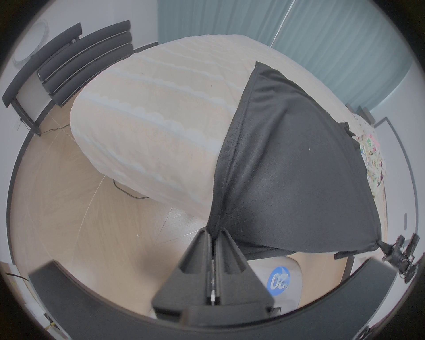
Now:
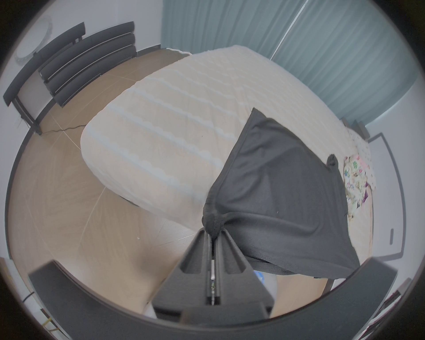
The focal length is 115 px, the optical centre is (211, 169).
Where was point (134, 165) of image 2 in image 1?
[124, 114]
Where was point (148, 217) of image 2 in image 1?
[149, 210]
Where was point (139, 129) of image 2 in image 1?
[135, 82]
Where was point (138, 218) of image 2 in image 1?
[138, 212]
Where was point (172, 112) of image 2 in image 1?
[175, 68]
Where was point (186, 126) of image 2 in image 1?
[191, 78]
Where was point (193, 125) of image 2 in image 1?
[200, 77]
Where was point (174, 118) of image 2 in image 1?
[176, 72]
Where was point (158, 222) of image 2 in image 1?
[161, 216]
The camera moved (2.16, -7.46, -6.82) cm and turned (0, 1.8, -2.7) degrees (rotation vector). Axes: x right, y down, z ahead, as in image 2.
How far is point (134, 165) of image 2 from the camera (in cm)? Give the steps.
Same point in image 1: (124, 114)
Lens distortion: too large to triangulate
Depth ≈ 18.9 cm
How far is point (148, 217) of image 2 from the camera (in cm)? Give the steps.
Same point in image 1: (149, 210)
Lens distortion: too large to triangulate
Depth ≈ 52.1 cm
